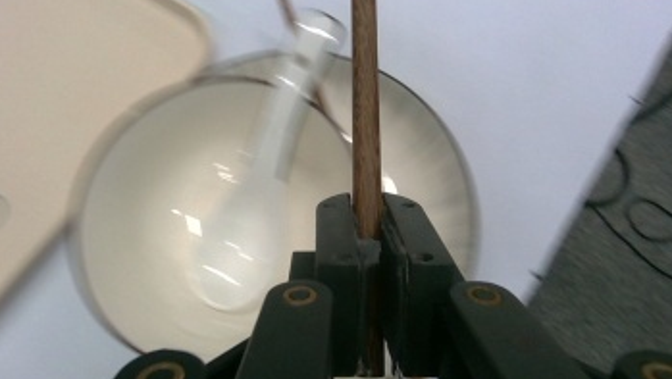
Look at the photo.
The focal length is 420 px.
Input: Guess how far point x=407, y=25 is from the lens. Round it.
Output: About 11 inches.
Input: What's the length of the vector from point x=206, y=306 to point x=56, y=299? Round it.
Output: About 4 inches.
Input: Let me check the distance from point x=501, y=324 to point x=407, y=25. Round it.
Output: About 10 inches.
Input: between point x=218, y=85 and point x=501, y=324 which is further from camera
Output: Point x=218, y=85.
Input: What distance is point x=56, y=299 from the camera at? Round it.
Output: About 9 inches.
Input: how far past point x=387, y=118 is point x=663, y=72, depth-wise
Round it.
Output: About 32 inches.
Input: Depth estimate for point x=206, y=306, please. Round it.
Output: About 8 inches.
Input: What is the true 3D distance from point x=218, y=85 to point x=663, y=72? Round it.
Output: About 48 inches.
